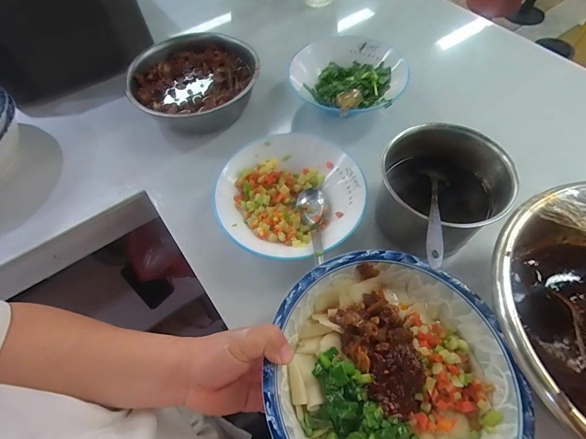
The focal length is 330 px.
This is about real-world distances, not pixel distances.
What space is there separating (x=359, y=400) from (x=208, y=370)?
13.9 cm

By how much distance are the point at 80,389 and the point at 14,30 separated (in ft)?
1.876

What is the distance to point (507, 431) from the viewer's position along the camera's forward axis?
0.922 feet

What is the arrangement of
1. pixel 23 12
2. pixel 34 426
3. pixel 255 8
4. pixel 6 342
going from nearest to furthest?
pixel 34 426 < pixel 6 342 < pixel 23 12 < pixel 255 8

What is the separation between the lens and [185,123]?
57.1 cm

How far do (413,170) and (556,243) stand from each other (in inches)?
7.72

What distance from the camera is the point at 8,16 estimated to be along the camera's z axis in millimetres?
514

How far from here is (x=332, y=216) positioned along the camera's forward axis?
0.445 m

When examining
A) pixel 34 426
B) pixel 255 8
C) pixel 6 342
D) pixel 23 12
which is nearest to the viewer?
pixel 34 426

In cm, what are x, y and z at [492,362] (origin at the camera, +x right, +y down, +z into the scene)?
(19.1, 13.6, 31.6)

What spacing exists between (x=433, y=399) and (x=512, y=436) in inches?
2.49

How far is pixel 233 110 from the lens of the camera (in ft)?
1.898

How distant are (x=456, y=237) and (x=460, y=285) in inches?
4.11

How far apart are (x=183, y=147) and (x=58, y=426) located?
408 millimetres

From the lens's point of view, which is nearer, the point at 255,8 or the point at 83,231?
the point at 83,231

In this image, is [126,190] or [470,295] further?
[126,190]

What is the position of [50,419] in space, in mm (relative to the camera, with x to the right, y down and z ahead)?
(-197, 162, 268)

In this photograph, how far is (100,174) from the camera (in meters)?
0.537

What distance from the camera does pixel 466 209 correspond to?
435mm

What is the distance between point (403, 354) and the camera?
1.005ft

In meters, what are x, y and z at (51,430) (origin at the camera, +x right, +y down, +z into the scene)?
(-0.192, 0.169, 0.264)

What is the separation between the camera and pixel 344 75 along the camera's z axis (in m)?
0.587

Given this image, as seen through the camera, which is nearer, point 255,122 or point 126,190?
point 126,190
